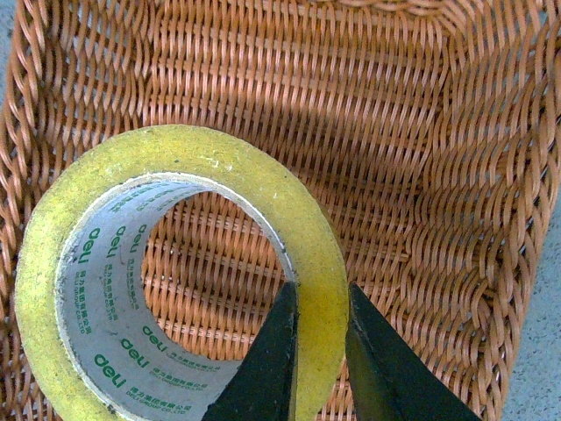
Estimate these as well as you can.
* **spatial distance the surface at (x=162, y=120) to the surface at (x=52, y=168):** 6.4 centimeters.
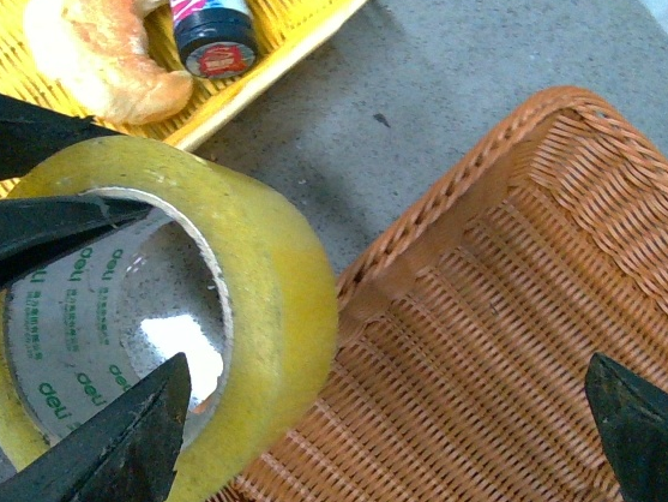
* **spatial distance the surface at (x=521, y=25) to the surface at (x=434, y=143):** 11.1 centimeters.
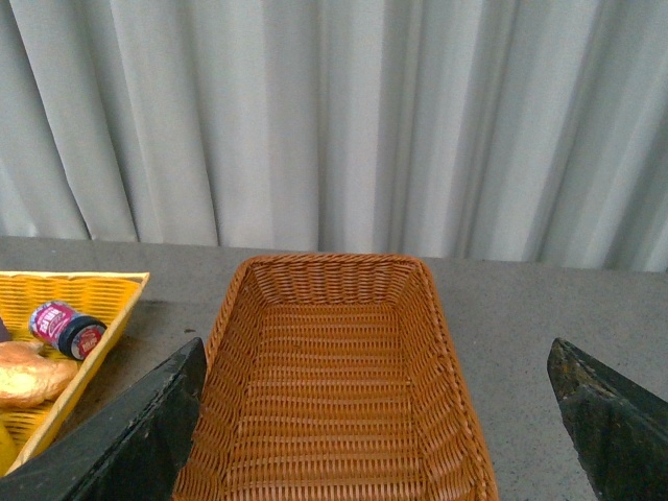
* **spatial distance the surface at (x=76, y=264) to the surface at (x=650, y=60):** 85.8 centimeters.
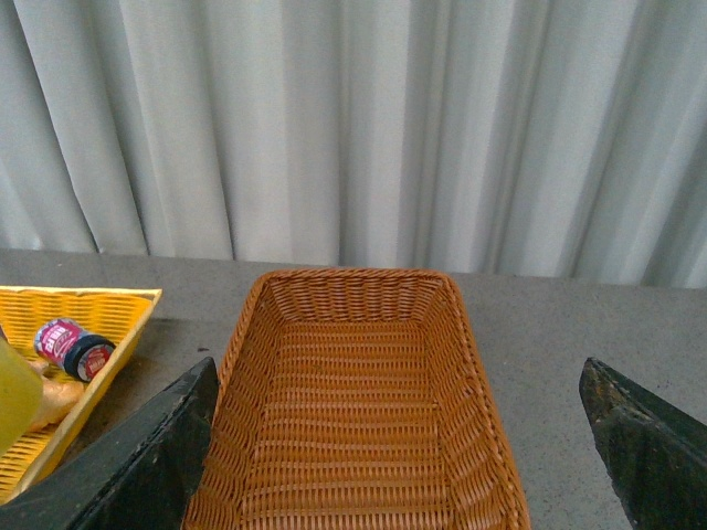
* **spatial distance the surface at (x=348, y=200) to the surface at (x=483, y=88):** 24.1 centimeters.
